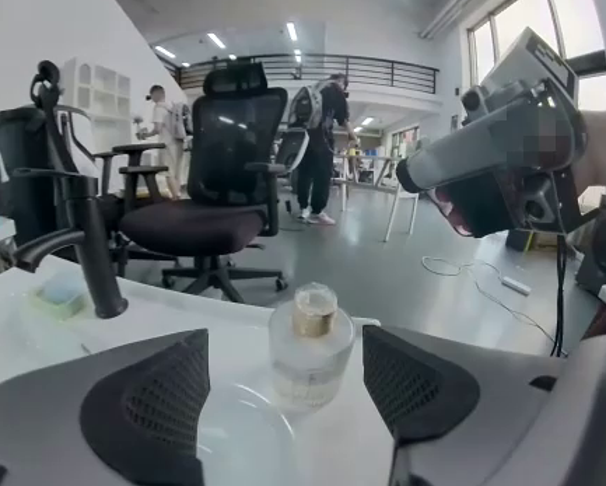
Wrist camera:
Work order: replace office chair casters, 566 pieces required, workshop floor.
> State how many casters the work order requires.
The work order requires 566 pieces.
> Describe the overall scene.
A gripper reaches toward a clear bottle with a gold-colored neck on a white surface, next to a black faucet. Behind it is a bright, open room with black office chairs, a grey floor and a railed upper level. People stand in the background, and a handheld device is held up on the right.
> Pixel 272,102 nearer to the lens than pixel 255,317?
No.
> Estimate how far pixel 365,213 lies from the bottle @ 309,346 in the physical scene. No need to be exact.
280 cm.
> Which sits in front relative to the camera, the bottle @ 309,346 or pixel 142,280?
The bottle @ 309,346.
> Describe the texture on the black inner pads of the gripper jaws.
A grid of small raised bumps or holes
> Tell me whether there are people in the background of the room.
Yes, there are people standing in the background.
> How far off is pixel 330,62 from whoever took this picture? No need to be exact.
437 cm.
